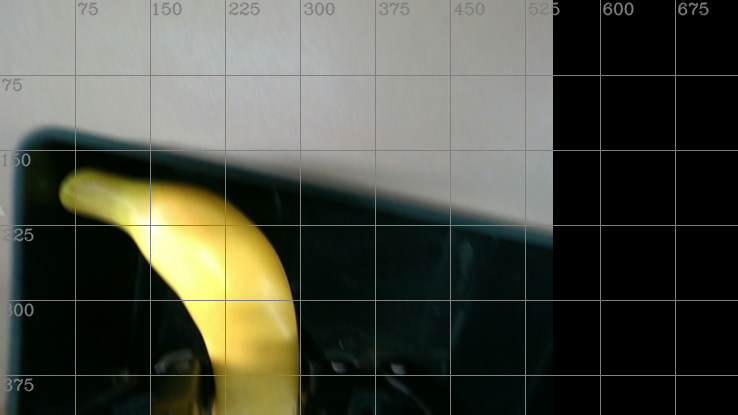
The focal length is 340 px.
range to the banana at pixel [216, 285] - 10.6 centimeters
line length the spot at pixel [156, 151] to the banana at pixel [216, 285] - 6.5 centimeters
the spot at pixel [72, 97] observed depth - 19.7 centimeters
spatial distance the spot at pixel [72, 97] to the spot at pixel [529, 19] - 26.8 centimeters
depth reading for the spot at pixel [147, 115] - 20.0 centimeters
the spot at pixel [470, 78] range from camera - 19.8 centimeters
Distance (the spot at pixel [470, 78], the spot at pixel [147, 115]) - 19.4 centimeters
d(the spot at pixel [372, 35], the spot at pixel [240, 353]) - 18.0 centimeters
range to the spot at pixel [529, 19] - 19.0 centimeters
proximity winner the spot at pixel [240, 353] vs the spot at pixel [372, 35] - the spot at pixel [240, 353]
